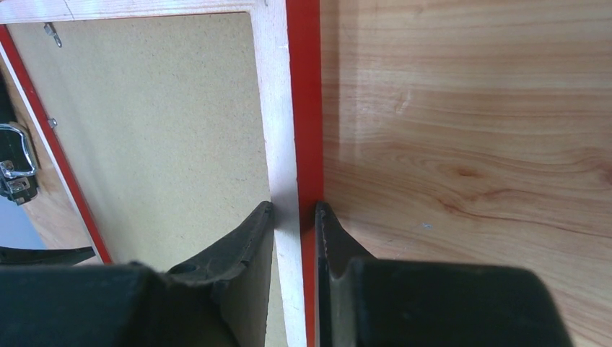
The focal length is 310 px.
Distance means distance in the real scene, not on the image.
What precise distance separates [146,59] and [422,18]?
0.153 m

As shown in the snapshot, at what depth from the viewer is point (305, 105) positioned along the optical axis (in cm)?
12.1

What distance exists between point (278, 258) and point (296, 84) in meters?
0.090

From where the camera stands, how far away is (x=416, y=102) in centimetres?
10.6

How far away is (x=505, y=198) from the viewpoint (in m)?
0.102

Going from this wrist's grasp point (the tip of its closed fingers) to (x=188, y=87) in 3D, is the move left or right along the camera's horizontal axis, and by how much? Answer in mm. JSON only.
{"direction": "left", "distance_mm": 55}

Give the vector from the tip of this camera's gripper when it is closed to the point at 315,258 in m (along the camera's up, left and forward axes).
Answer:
(-0.025, -0.012, 0.004)

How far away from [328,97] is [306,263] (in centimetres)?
8.0

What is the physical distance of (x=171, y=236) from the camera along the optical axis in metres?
0.264

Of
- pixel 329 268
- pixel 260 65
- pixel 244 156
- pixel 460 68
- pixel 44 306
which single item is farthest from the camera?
pixel 244 156

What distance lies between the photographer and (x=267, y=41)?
0.111 m

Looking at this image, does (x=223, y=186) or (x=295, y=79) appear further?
(x=223, y=186)

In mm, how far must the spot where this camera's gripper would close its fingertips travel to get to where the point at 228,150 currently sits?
50

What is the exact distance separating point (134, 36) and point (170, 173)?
0.090 meters

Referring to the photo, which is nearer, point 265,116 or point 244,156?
point 265,116

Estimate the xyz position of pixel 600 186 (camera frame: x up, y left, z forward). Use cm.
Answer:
(-0.4, -8.4, 8.6)

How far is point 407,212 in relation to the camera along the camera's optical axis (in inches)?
4.95

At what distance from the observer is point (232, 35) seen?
0.133 meters

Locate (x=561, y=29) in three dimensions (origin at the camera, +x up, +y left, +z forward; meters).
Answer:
(0.036, -0.066, 0.078)

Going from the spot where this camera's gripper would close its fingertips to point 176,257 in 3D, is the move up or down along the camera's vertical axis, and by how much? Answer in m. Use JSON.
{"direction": "down", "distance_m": 0.060}

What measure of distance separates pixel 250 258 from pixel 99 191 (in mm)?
305

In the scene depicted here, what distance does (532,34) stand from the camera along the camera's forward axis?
81 millimetres

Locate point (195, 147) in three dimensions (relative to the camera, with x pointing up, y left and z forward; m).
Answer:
(0.015, 0.064, 0.186)

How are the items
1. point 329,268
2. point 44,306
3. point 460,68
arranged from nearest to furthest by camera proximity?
point 44,306, point 329,268, point 460,68

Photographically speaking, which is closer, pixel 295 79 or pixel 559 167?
pixel 559 167

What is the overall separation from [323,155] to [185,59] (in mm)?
88

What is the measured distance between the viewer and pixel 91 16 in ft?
0.567
